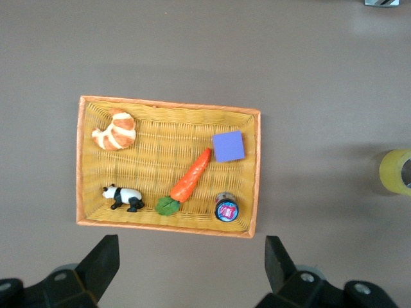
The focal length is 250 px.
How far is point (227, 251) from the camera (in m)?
0.61
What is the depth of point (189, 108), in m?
0.54
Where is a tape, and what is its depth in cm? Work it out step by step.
Location: (397, 172)
Endpoints: (394, 149), (394, 192)
Span in the image = 192 - 149 = 43 px
Physical span ≈ 10.2 cm
Depth = focal length × physical span / span in the image = 250 × 10.2 / 43 = 59.3 cm
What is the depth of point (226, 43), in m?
0.60
